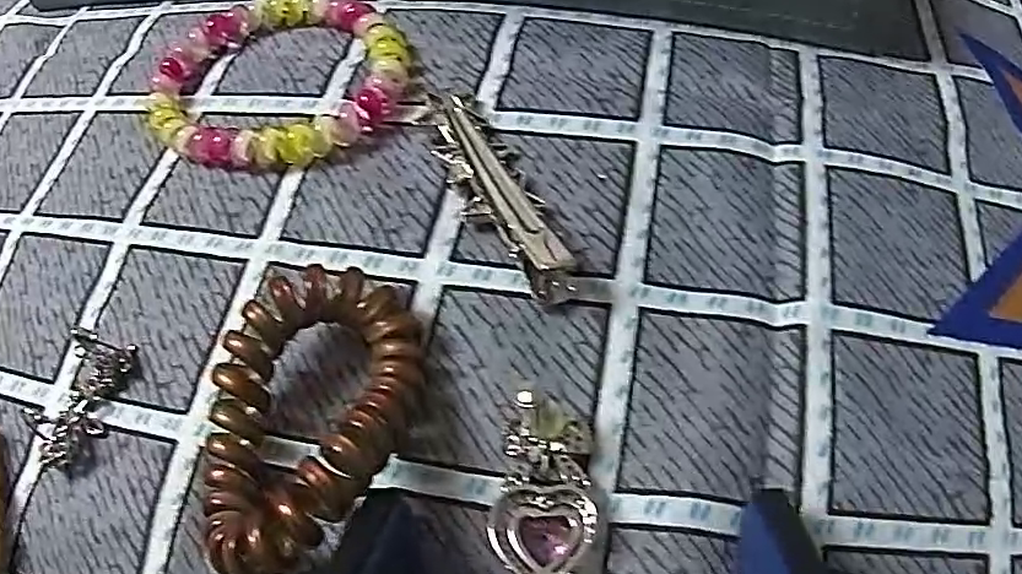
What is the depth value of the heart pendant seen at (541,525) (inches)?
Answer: The heart pendant seen at (541,525) sits 4.9 in from the camera.
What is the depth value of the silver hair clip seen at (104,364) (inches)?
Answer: The silver hair clip seen at (104,364) sits 5.5 in from the camera.
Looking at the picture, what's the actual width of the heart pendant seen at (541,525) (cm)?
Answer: The span of the heart pendant seen at (541,525) from edge to edge is 1.8 cm.
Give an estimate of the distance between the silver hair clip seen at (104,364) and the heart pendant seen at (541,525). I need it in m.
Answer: The silver hair clip seen at (104,364) and the heart pendant seen at (541,525) are 0.099 m apart.
